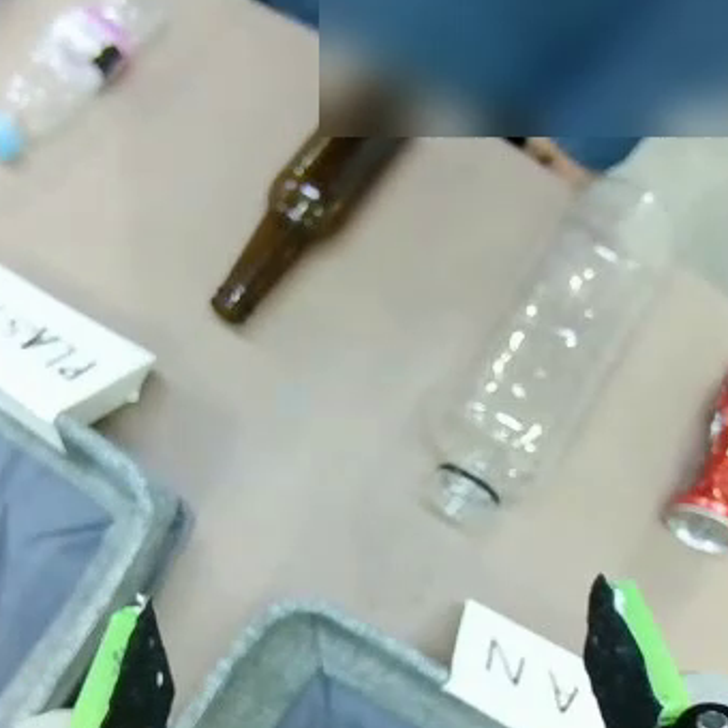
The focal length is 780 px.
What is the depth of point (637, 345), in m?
0.503
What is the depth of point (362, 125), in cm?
48.2
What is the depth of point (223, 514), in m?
0.450
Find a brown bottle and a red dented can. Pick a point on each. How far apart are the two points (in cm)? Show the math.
Brown bottle: at (313, 193), depth ~ 45.8 cm
Red dented can: at (709, 514), depth ~ 43.4 cm
Offset across the image ~ 30.7 cm
Depth offset = 45.8 - 43.4 = 2.4 cm
Distance = sqrt(offset across the image**2 + depth offset**2) = sqrt(30.7**2 + 2.4**2) = 30.8 cm
